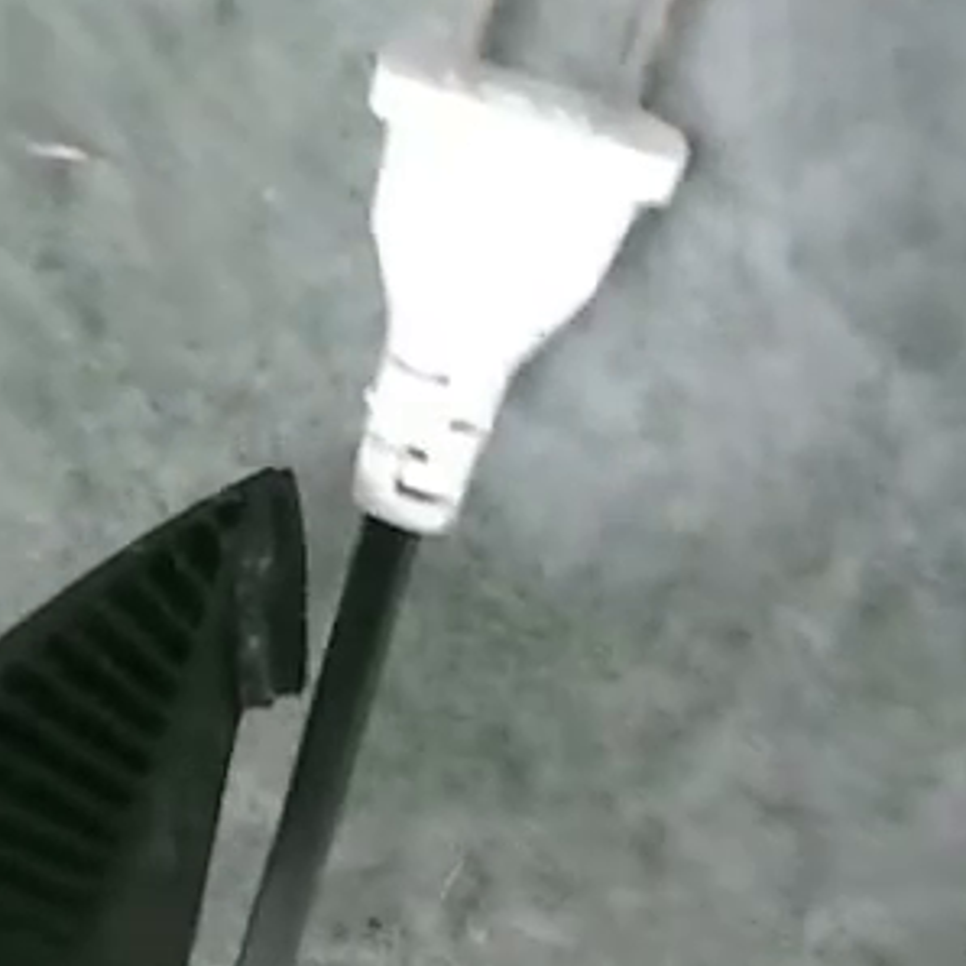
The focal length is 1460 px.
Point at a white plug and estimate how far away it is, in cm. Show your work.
Location: (513, 186)
Opposite edges: (388, 136), (601, 278)
Apparent size = sqrt((601 - 388)^2 + (278 - 136)^2) = 256 px
Real size ≈ 2.2 cm
Depth = focal length * real size / apparent size = 1460 * 2.2 / 256 = 12.5 cm
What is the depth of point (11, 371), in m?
0.129
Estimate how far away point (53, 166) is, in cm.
12.2
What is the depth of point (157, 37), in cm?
11.8
